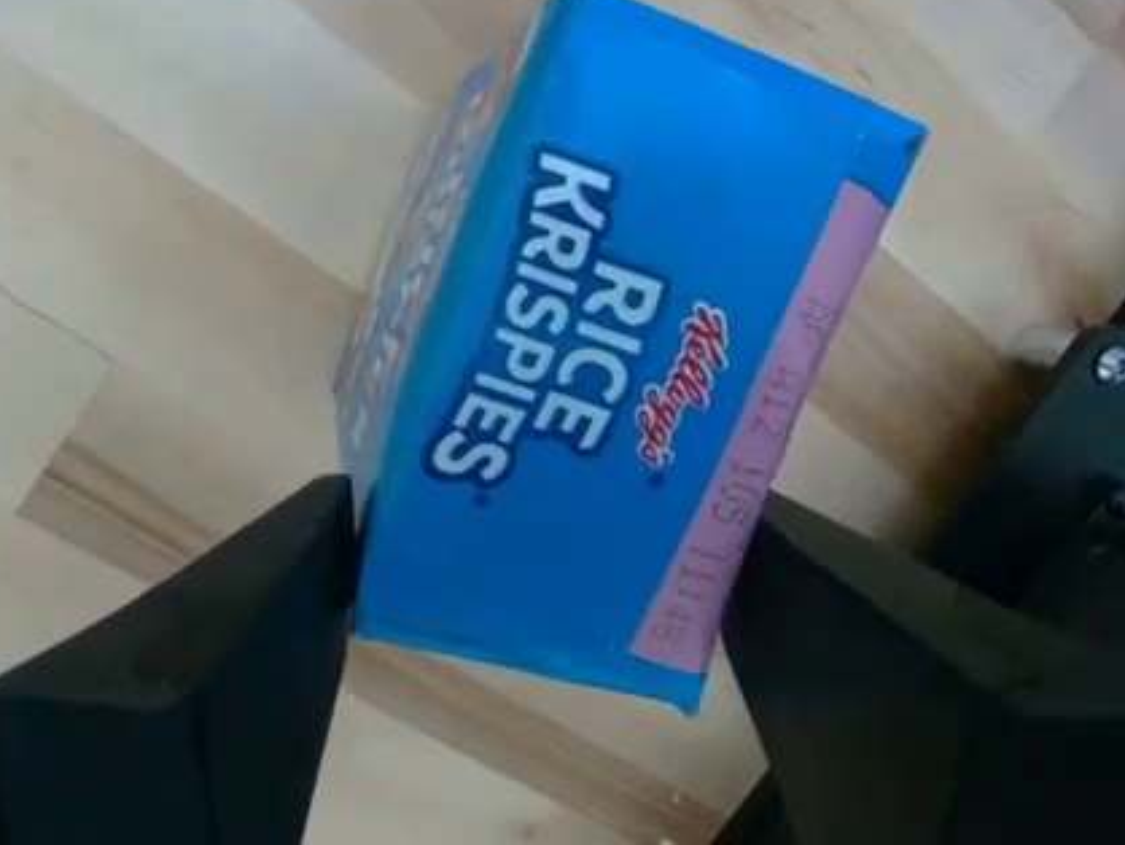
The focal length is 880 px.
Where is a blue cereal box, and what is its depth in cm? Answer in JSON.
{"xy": [652, 184], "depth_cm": 8.7}
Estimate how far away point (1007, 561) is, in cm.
22.1
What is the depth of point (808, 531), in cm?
8.8
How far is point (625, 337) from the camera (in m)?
0.089
